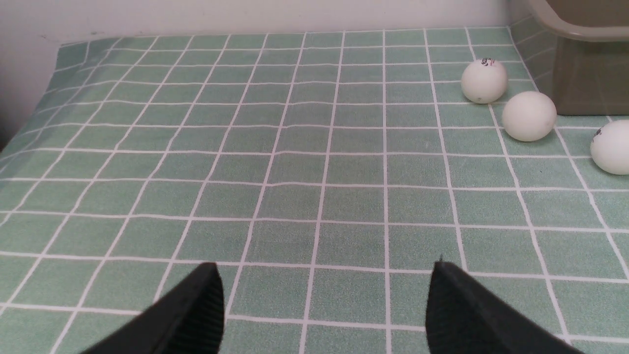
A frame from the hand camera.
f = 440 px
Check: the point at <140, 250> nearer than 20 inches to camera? yes
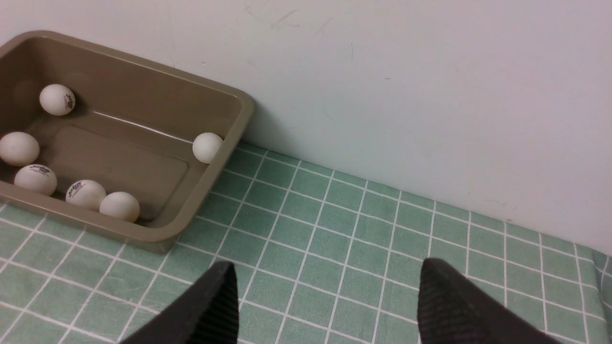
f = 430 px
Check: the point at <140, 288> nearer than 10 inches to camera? no
